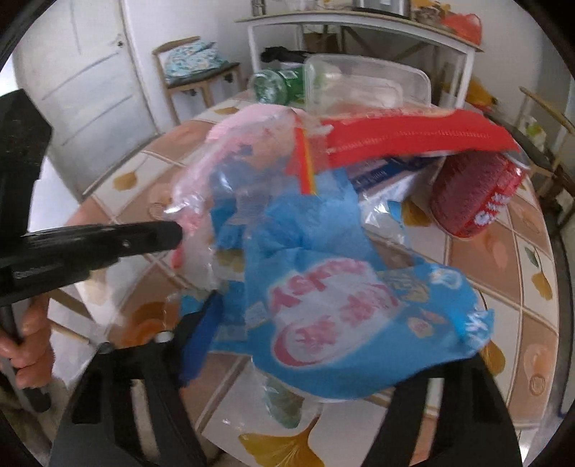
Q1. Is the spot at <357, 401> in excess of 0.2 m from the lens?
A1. No.

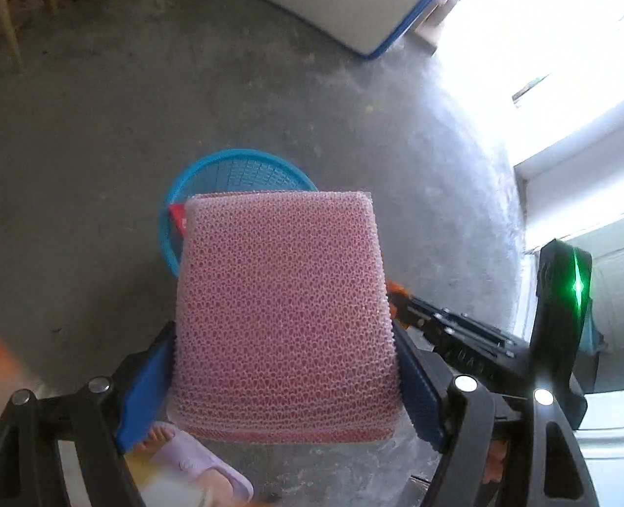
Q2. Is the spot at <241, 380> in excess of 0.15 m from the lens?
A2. No.

